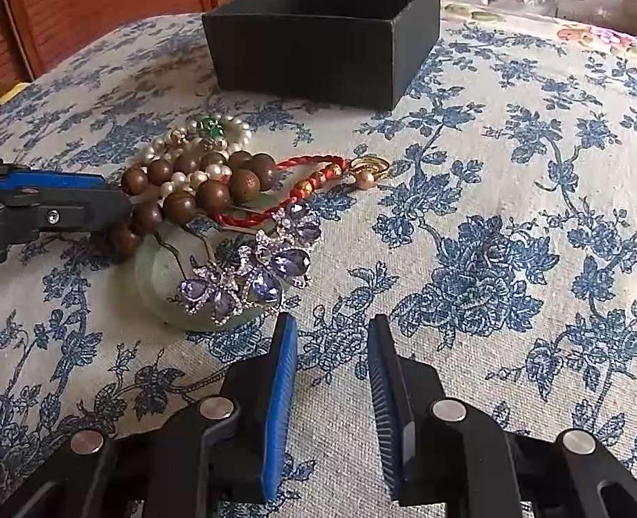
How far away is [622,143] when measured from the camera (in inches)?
7.87

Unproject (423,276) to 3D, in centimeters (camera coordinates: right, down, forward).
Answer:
(4.0, 0.7, 15.9)

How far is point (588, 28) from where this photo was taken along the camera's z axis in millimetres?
998

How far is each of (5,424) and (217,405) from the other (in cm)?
12.1

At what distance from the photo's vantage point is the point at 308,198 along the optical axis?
193mm

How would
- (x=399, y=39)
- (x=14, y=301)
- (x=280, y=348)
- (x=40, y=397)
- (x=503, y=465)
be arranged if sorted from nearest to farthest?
(x=503, y=465) → (x=280, y=348) → (x=40, y=397) → (x=14, y=301) → (x=399, y=39)

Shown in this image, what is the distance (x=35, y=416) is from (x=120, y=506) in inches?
3.81

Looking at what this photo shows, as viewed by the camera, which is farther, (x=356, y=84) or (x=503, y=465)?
(x=356, y=84)

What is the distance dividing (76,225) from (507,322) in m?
0.170

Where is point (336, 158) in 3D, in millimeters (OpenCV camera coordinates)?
(9, -47, 198)

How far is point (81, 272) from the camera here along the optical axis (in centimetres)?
17.7

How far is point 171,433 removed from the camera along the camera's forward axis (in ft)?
0.239

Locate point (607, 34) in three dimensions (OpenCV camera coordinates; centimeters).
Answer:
(90.9, -68.3, 97.2)

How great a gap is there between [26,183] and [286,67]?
162mm

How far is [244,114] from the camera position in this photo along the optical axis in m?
0.250

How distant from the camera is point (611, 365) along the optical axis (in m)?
0.122

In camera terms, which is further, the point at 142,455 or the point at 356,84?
the point at 356,84

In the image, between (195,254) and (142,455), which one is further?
(195,254)

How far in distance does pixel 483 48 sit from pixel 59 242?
0.323 metres

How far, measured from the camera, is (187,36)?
37.1 centimetres

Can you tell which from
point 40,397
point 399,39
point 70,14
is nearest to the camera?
point 40,397

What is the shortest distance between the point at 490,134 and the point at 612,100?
0.121 m

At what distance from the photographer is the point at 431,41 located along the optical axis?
27.3cm
